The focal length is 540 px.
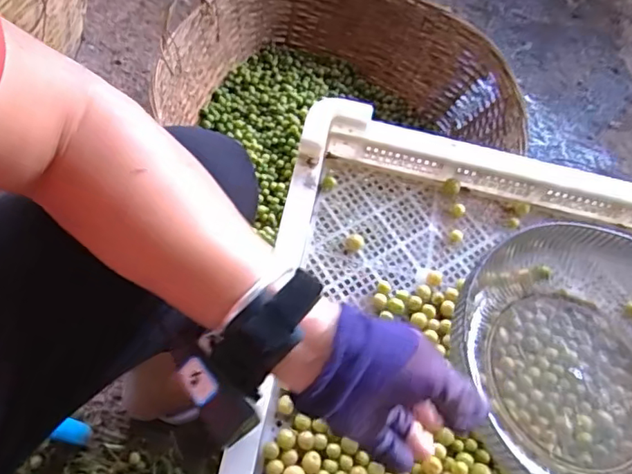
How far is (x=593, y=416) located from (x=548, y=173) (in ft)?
0.745

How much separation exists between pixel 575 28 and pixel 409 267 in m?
0.932

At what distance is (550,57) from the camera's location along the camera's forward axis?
114.2cm

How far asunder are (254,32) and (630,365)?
0.750m

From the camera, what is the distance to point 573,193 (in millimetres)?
570

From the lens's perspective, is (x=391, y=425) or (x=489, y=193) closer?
(x=391, y=425)

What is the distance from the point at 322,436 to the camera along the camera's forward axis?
45.2cm

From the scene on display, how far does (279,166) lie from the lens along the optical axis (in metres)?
0.839

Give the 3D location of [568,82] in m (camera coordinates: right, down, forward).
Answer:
(0.495, -0.311, 1.120)

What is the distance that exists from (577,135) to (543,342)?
688 mm

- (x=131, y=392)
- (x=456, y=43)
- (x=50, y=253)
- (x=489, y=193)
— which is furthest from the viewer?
(x=456, y=43)

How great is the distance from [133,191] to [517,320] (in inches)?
14.78

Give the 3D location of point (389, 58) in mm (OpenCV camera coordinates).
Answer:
(128, -324, 982)

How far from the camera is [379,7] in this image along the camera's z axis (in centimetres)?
94.9

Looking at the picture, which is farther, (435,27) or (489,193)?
(435,27)

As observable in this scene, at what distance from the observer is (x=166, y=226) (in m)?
0.305

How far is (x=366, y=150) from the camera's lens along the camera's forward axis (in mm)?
566

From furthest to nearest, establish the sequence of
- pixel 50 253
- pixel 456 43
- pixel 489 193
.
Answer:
pixel 456 43 > pixel 489 193 > pixel 50 253

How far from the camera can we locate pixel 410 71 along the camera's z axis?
979 mm

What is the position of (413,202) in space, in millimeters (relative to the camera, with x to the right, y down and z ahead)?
(97, -37, 569)

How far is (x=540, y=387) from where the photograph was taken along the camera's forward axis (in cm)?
50.4

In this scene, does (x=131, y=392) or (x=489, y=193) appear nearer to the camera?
(x=489, y=193)

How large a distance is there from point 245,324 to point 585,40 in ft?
3.773
